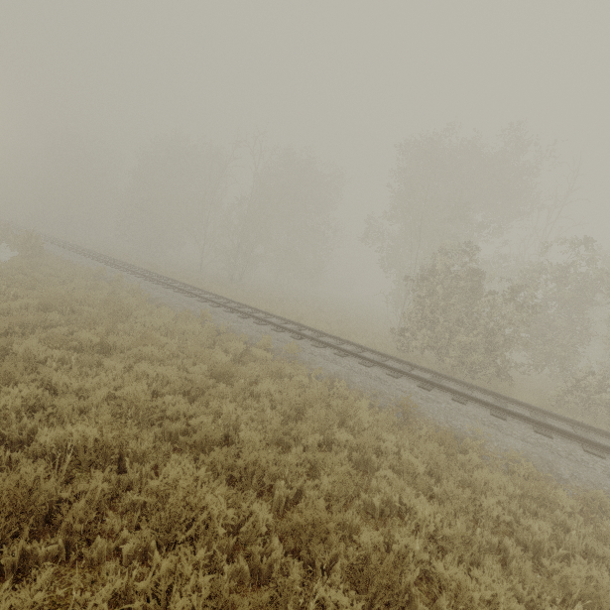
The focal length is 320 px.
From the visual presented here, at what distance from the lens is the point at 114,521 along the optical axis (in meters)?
3.76

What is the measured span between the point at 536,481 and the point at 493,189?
26.2 meters

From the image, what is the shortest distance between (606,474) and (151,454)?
9.27 metres

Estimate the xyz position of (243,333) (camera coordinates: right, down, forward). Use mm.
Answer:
(-2186, 1011, 11242)

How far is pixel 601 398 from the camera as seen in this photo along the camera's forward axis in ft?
37.4

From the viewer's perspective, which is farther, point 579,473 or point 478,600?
point 579,473

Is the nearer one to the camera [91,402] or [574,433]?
[91,402]

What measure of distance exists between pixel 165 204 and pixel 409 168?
31.5 metres

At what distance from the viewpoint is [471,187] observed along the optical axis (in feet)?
81.0

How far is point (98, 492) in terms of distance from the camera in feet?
11.8

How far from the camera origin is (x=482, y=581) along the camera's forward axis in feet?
11.4

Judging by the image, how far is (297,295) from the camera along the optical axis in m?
32.1

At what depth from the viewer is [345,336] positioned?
1625 centimetres

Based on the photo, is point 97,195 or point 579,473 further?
point 97,195

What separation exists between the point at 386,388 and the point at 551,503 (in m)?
4.29

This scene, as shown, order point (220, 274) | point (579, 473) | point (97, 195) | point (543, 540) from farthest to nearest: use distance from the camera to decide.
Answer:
1. point (97, 195)
2. point (220, 274)
3. point (579, 473)
4. point (543, 540)

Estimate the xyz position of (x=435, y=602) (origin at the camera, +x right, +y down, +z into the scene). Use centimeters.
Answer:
(145, 329, 358)

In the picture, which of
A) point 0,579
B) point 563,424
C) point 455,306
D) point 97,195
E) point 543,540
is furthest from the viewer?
point 97,195

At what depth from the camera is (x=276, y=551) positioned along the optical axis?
355 centimetres

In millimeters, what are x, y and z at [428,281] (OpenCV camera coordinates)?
(5723, -1112, 14724)

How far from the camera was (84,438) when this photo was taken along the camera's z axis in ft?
15.0

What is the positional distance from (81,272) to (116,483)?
55.0 ft
